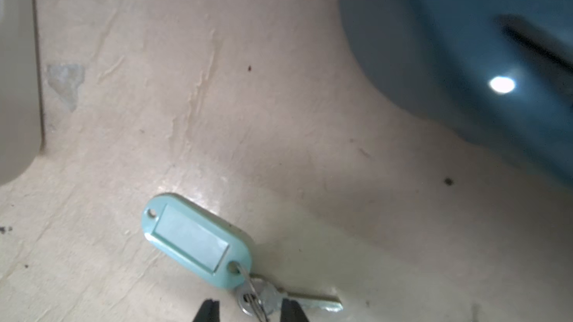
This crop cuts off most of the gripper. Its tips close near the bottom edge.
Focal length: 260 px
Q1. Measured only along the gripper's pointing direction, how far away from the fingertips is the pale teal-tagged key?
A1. It's 2.1 cm.

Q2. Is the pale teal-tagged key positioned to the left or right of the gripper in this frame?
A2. Should be left.

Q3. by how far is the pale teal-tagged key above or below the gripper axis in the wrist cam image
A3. Moving 2.0 cm up aligns it.

